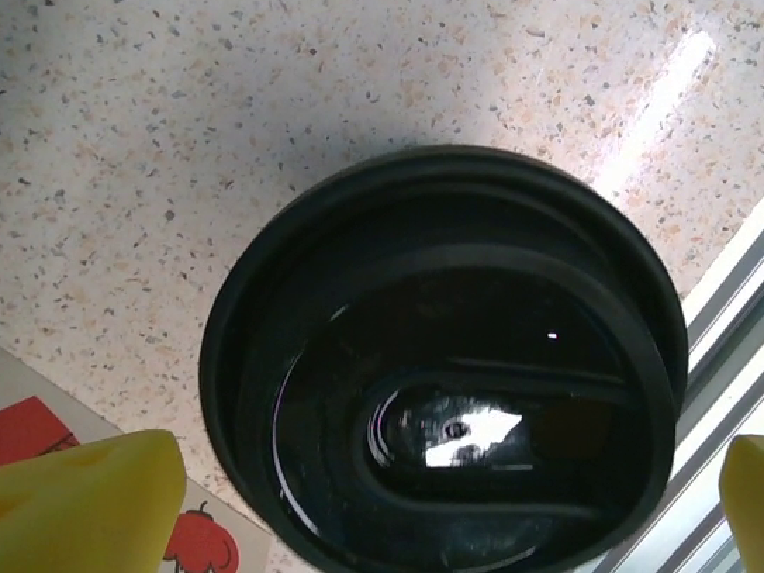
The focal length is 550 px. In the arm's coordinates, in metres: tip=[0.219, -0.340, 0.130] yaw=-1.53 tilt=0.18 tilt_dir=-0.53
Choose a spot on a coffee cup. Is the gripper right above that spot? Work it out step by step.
Coffee cup: pixel (443, 373)
Going straight down, the gripper lands at: (449, 453)
Error right in the picture ~ -0.001 m
Error up in the picture ~ 0.018 m
Picture right, in the arm's axes = (cos(yaw), sin(yaw)) = (cos(-1.53), sin(-1.53)) = (0.041, -0.999)
Picture up, in the arm's axes = (-sin(yaw), cos(yaw)) = (0.999, 0.041)
Move = error right * picture right + error up * picture up = -0.001 * (0.041, -0.999) + 0.018 * (0.999, 0.041) = (0.018, 0.002) m
Target = tip + move = (0.219, -0.340) + (0.018, 0.002) = (0.237, -0.338) m
Distance to move = sqrt(0.018**2 + 0.002**2) = 0.018 m
Lined up (within 0.02 m)? 0.018 < 0.02, so yes
